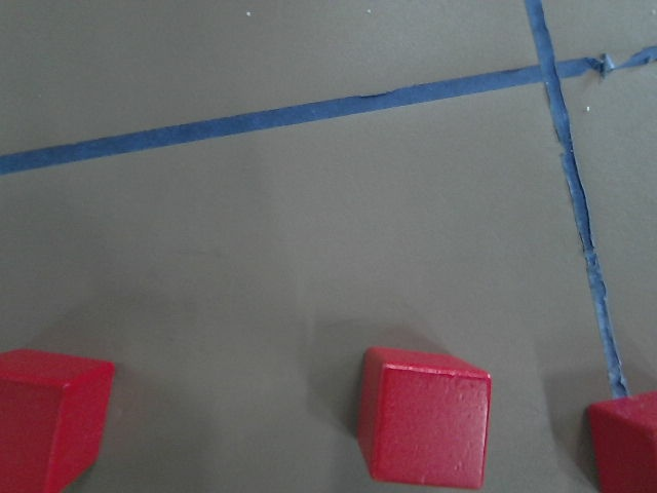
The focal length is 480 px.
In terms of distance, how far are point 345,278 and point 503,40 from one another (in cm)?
16.3

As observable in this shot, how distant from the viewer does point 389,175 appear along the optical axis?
26.3cm

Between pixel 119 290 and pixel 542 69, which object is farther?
pixel 542 69

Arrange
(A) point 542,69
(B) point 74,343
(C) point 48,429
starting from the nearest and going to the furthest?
(C) point 48,429 < (B) point 74,343 < (A) point 542,69

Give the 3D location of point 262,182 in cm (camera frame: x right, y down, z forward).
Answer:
(-3.6, -3.6, 25.9)

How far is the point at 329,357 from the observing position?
0.25 metres

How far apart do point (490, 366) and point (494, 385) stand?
0.01 meters

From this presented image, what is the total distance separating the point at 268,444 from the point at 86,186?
166 mm

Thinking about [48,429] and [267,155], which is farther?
[267,155]

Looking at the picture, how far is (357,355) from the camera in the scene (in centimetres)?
25.5

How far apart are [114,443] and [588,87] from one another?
0.32m

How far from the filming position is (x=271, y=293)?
10.04 inches

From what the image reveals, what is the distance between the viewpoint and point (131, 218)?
0.25m

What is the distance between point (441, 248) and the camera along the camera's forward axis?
0.26m

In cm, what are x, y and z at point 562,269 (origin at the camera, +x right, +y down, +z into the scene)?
(12.9, 1.1, 26.5)

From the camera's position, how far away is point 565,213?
26.7 centimetres

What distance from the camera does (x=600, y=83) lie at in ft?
0.90

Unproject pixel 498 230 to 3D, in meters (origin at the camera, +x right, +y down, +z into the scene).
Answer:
(0.094, -0.010, 0.264)

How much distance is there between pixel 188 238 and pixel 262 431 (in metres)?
0.11

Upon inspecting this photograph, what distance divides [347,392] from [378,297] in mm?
53

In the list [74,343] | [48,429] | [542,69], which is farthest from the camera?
[542,69]

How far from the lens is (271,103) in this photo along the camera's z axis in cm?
26.2

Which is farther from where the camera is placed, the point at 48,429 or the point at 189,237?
the point at 189,237
